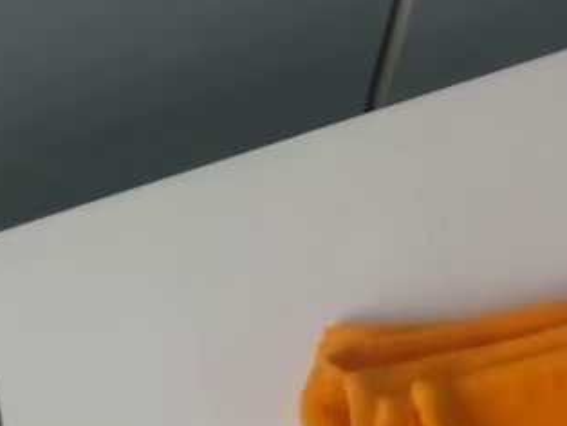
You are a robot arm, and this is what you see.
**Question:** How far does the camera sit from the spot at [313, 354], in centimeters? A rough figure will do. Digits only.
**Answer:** 45

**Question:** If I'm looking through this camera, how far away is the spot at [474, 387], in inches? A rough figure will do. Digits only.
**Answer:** 16

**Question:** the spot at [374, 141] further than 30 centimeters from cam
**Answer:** Yes.

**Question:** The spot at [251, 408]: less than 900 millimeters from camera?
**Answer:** Yes.

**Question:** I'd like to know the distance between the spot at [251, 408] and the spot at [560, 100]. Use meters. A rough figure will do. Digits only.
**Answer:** 0.19

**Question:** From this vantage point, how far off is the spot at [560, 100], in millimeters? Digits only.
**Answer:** 493

